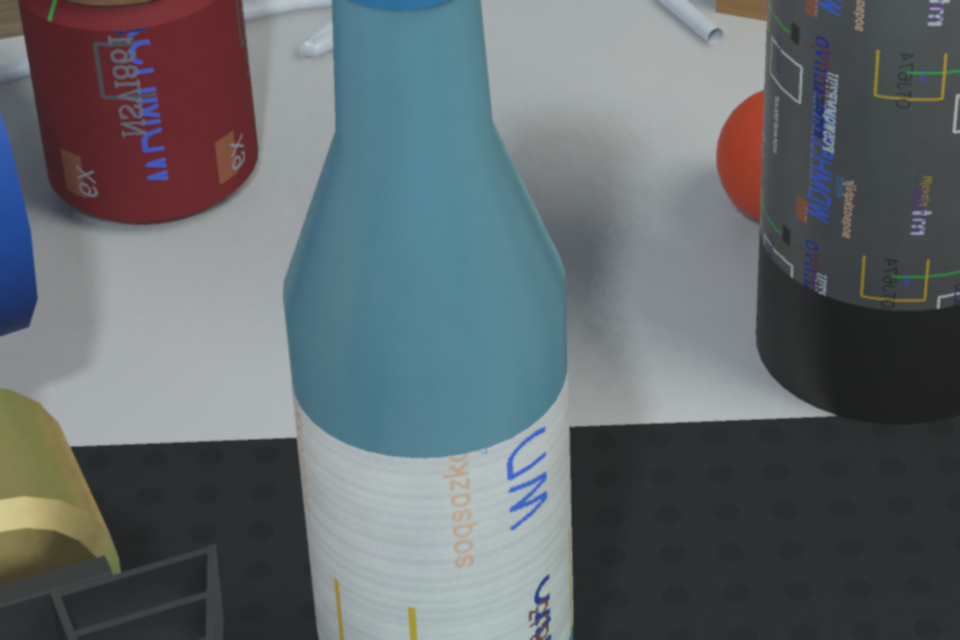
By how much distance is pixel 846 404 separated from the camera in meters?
0.716

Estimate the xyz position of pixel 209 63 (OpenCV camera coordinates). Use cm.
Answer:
(-8.1, -7.7, 77.5)

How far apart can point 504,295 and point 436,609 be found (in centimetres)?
8.0

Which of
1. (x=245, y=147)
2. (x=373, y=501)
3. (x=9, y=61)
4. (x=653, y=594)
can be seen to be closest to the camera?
(x=373, y=501)

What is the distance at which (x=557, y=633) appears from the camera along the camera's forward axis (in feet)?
1.933

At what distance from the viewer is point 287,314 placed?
53.9 cm

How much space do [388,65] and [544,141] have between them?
1.117 feet

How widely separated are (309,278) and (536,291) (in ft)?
0.153

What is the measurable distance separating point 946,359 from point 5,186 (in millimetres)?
260

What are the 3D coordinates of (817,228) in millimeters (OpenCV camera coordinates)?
(90, -24, 687)

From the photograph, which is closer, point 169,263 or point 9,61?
point 169,263

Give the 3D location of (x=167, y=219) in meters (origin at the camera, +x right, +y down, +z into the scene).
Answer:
(-0.097, -0.031, 0.800)

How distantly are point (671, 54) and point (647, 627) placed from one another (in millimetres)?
274

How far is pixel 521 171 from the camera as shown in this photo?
0.821 metres

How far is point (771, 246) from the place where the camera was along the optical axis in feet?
2.331

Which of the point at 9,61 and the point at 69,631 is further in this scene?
the point at 9,61

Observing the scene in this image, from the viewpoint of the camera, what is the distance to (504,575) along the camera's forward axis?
0.562 metres

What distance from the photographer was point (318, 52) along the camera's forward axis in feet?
2.874

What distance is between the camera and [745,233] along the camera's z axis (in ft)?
2.592

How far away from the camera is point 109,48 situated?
75.9 cm

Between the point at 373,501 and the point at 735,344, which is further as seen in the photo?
the point at 735,344

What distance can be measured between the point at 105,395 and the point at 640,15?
25.7 cm

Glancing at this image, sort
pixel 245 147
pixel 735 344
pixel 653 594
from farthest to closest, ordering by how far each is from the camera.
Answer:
pixel 245 147 → pixel 735 344 → pixel 653 594
